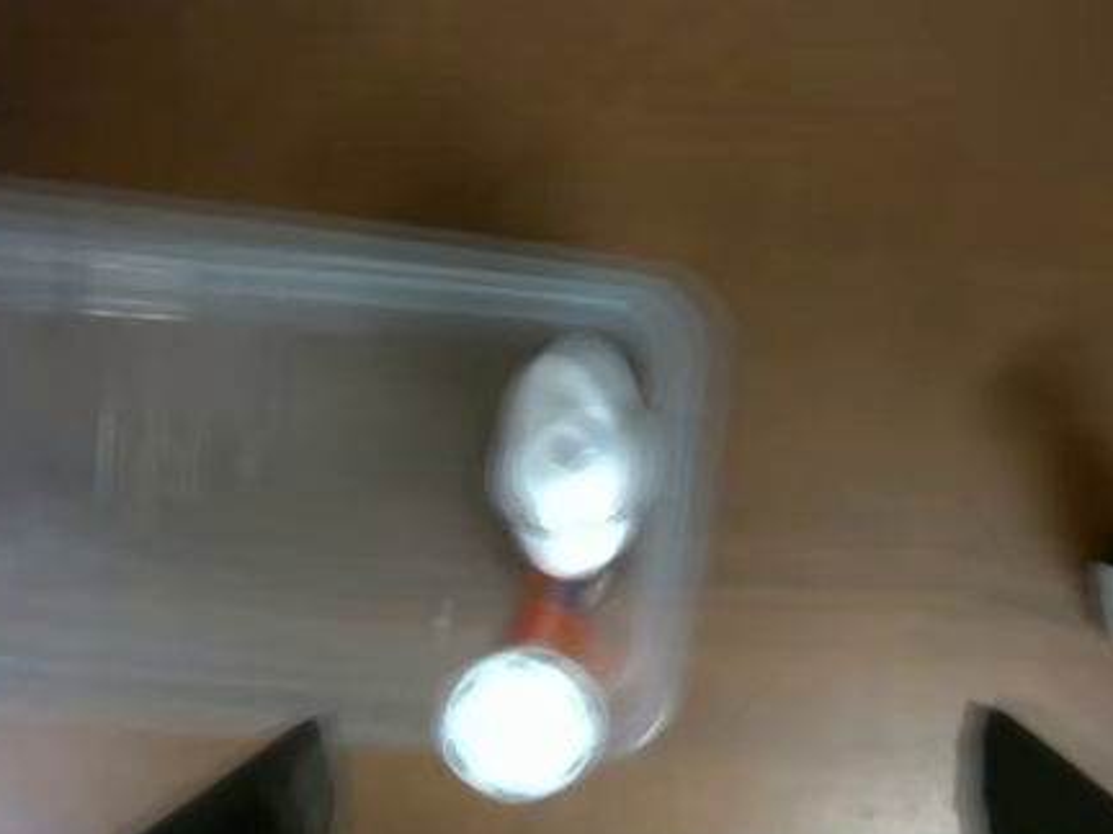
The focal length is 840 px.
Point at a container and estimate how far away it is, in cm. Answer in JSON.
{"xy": [153, 526], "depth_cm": 32.5}
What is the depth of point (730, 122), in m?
0.322
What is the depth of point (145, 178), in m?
0.319
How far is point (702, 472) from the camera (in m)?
0.328
